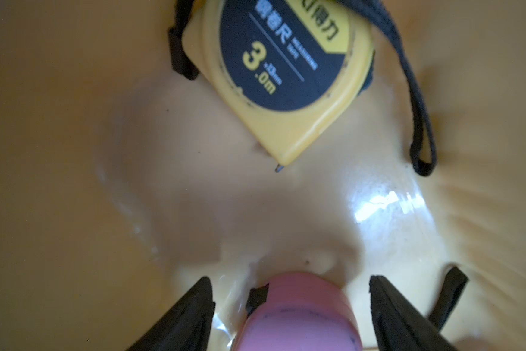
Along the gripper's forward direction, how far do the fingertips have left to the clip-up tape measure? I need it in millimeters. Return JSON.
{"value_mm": 6}

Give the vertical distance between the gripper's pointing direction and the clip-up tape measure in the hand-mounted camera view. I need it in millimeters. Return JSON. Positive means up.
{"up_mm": 91}

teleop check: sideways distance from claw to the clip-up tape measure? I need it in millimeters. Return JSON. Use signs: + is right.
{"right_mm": -2}

